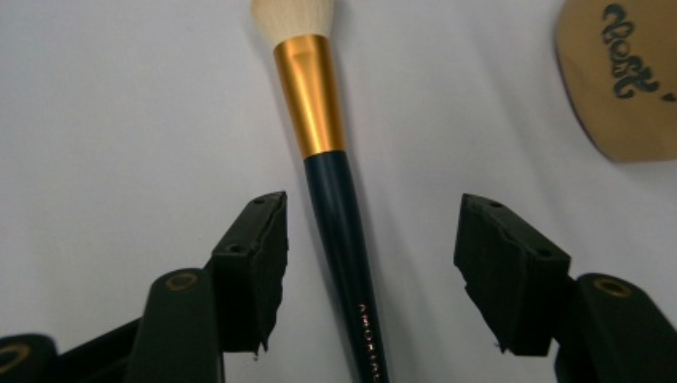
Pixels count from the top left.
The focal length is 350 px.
For the spot at [189, 61] versus the spot at [368, 335], closer to the camera is the spot at [368, 335].
The camera's distance to the spot at [115, 158] comes out to 14 cm.
The camera is separated from the spot at [390, 142] by 14 cm.
The spot at [80, 67] has a depth from the camera of 15 cm.
The real-world distance between the spot at [558, 179] and the spot at [368, 335] is approximately 10 cm.
The camera sees the spot at [558, 179] at a depth of 14 cm.
The spot at [150, 197] sits 14 cm from the camera.
From the spot at [80, 67] to the spot at [115, 158] it is 4 cm.
